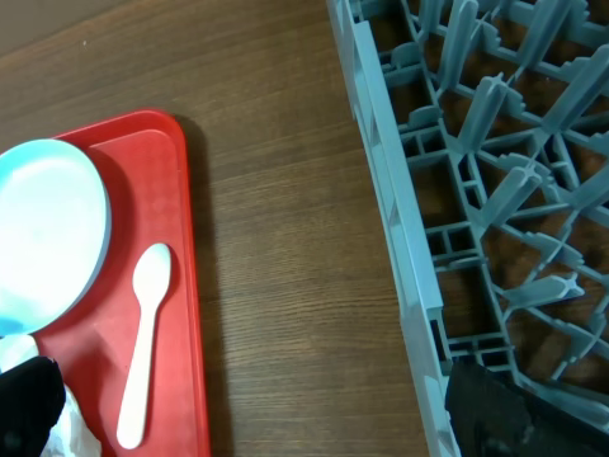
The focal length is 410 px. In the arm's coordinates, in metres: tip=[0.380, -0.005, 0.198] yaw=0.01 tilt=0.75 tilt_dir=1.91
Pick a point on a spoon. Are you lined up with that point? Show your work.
Spoon: at (152, 268)
Where the gripper would land, going straight down: (335, 354)
Gap right in the image: about -0.142 m
Gap up in the image: about 0.064 m
Image right, in the arm's axes = (cos(yaw), sin(yaw)) = (cos(0.01), sin(0.01)) = (1.000, 0.010)
Image up, in the arm's axes = (-sin(yaw), cos(yaw)) = (-0.010, 1.000)
Move = gap right * image right + gap up * image up = -0.142 * (1.000, 0.010) + 0.064 * (-0.010, 1.000) = (-0.143, 0.063) m
Goal = tip + move = (0.380, -0.005) + (-0.143, 0.063) = (0.237, 0.058) m
Distance to move = sqrt((-0.143)^2 + 0.063^2) = 0.156 m
Lined up (within 0.02 m)? 0.156 >= 0.02, so no
